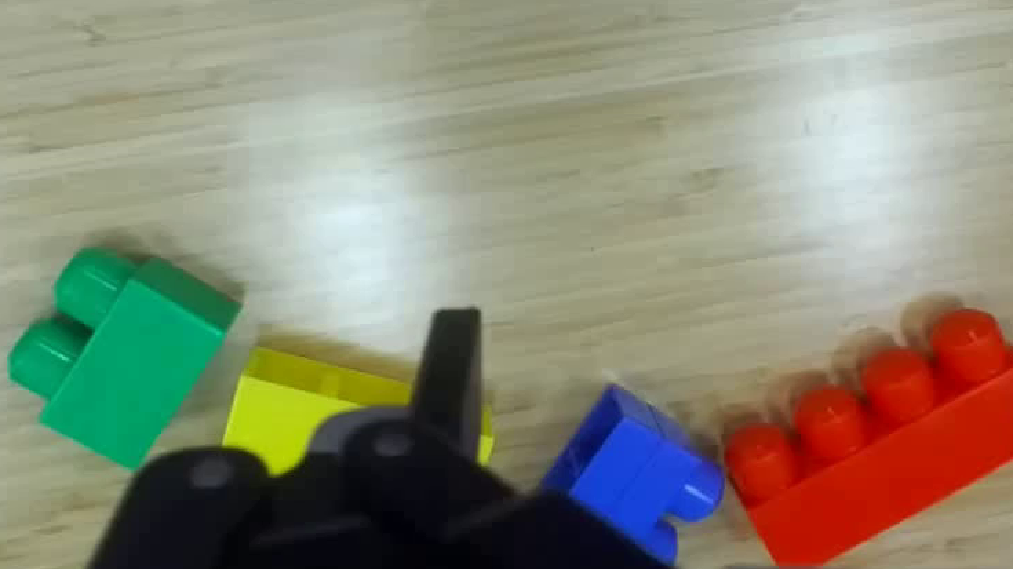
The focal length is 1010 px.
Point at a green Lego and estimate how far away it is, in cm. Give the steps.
Position in the image: (112, 360)
Edges: (61, 432), (170, 263)
Apparent span = √((170 − 61)² + (432 − 263)²) = 201 px
Real span ≈ 6.9 cm
Distance = focal length × real span / apparent span = 1010 × 6.9 / 201 = 34.7 cm
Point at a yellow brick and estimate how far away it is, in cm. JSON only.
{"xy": [295, 391], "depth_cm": 36.4}
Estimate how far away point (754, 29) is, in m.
0.385
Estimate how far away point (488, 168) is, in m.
0.385
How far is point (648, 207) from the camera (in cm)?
39.8
